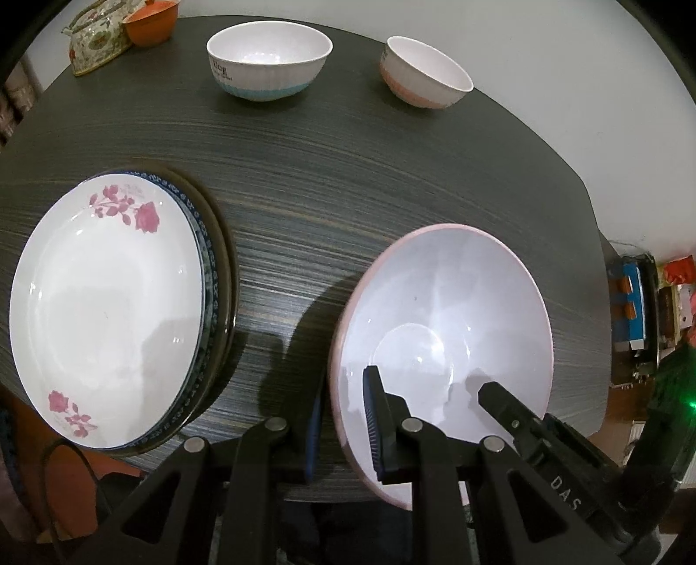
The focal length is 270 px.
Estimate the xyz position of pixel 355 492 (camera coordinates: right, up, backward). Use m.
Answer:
(0.006, -0.147, -0.147)

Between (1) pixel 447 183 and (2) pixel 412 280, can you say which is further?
(1) pixel 447 183

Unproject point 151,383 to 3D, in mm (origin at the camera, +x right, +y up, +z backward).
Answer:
(-107, -53, -109)

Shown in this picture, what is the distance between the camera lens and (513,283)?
142 millimetres

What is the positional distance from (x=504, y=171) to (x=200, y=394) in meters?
0.384

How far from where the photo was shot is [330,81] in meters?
0.227

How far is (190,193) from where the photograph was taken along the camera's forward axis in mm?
125

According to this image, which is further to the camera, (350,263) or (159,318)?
(350,263)

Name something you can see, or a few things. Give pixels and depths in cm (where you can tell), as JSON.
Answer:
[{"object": "flowered teapot", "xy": [94, 38]}, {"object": "orange cup", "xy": [151, 22]}, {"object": "pink-based bowl", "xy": [427, 77], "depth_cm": 19.4}, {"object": "dark table", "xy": [348, 173], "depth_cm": 20.2}, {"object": "blue-based bowl", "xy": [269, 59]}, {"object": "large pink-rimmed bowl", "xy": [443, 314], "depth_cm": 16.7}]

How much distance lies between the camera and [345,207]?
0.634 ft

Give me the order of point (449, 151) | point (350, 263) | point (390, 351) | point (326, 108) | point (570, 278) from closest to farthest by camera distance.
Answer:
1. point (390, 351)
2. point (350, 263)
3. point (326, 108)
4. point (449, 151)
5. point (570, 278)

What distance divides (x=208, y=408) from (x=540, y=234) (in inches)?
15.35

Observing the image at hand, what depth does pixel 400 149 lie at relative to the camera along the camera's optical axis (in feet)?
0.747

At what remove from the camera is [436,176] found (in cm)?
23.4

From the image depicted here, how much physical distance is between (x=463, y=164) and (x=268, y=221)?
217mm

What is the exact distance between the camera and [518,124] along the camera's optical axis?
14.11 inches

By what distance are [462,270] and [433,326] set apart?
0.043 metres

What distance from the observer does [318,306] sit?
170 millimetres
